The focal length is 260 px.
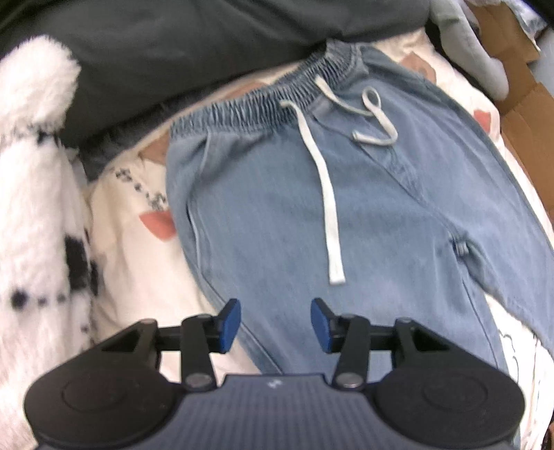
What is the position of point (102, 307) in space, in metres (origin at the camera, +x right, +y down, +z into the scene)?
(-0.163, 0.065, 0.195)

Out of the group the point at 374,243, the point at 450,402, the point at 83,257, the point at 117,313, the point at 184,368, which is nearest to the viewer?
the point at 450,402

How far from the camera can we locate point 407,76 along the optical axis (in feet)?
1.005

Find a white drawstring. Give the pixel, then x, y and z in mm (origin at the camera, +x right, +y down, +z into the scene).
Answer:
(327, 194), at (52, -44, 254)

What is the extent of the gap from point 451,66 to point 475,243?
36.4cm

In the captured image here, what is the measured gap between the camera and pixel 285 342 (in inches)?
8.58

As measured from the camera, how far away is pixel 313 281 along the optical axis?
0.237 m

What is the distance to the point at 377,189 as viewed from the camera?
27.0cm

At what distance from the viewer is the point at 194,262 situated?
209 mm

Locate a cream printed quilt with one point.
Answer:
(139, 263)

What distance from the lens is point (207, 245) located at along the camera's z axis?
0.211 metres

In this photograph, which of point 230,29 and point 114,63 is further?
point 230,29

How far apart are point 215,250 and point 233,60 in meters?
0.245

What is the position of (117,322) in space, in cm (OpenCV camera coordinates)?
(-14.6, 7.7, 19.4)

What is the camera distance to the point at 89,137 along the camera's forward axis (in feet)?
0.801

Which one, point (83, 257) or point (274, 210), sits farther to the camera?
point (274, 210)

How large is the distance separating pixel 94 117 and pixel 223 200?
0.192 m

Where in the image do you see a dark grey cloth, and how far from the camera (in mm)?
[173,45], 205 mm

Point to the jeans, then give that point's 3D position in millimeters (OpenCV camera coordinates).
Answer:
(312, 208), at (37, -30, 257)

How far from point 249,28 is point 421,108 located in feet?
0.889

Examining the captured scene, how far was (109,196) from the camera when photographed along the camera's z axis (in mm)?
226
